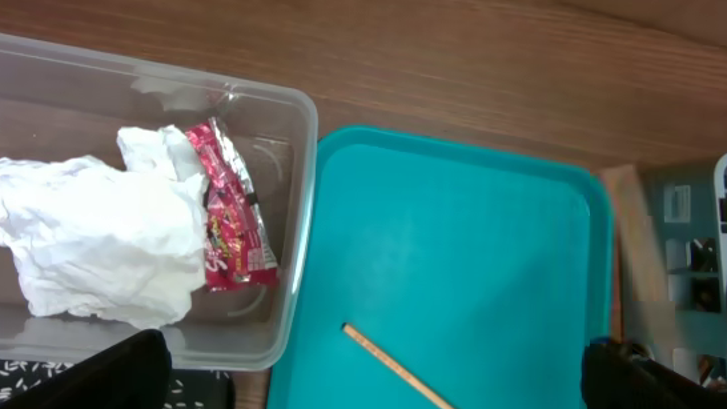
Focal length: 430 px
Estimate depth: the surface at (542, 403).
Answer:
39.7 cm.
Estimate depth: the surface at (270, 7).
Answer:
40.6 cm.
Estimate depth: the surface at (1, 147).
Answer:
35.1 cm.
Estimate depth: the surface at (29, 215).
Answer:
33.0 cm.
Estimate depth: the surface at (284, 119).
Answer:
32.9 cm.
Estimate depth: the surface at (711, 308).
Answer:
34.1 cm.
